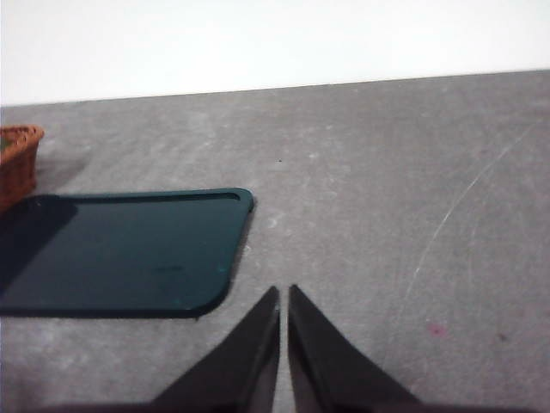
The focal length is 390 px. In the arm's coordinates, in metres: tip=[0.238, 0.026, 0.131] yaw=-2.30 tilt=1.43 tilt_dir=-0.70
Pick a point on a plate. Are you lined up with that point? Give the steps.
Plate: at (120, 254)
Where the gripper would land if lowered straight down: below the picture
Error right in the picture ≈ -0.160 m
Error up in the picture ≈ 0.183 m
Picture right, in the arm's axes = (cos(yaw), sin(yaw)) = (cos(-2.30), sin(-2.30)) = (-0.666, -0.746)
Picture up, in the arm's axes = (-sin(yaw), cos(yaw)) = (0.746, -0.666)
Move = error right × picture right + error up × picture up = -0.160 × (-0.666, -0.746) + 0.183 × (0.746, -0.666) = (0.243, -0.003) m
New position = tip + move = (0.238, 0.026) + (0.243, -0.003) = (0.481, 0.023) m
Length of the move = √(0.243² + (-0.003)²) = 0.243 m
Lined up (within 0.02 m)? 0.243 ≥ 0.02, so no
